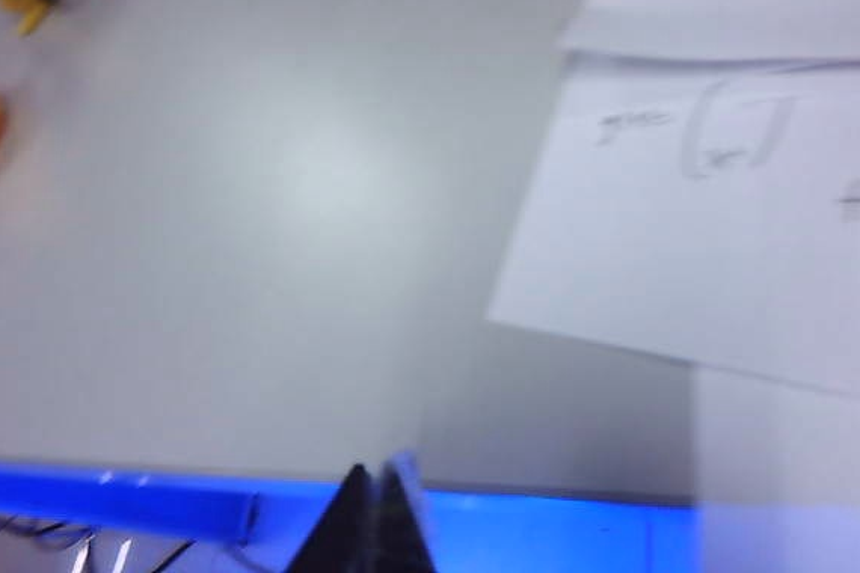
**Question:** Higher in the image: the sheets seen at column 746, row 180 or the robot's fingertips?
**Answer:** the sheets seen at column 746, row 180

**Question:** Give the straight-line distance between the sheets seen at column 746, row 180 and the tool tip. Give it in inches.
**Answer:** 3.5 in

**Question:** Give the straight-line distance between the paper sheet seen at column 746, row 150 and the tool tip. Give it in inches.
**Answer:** 3.7 in

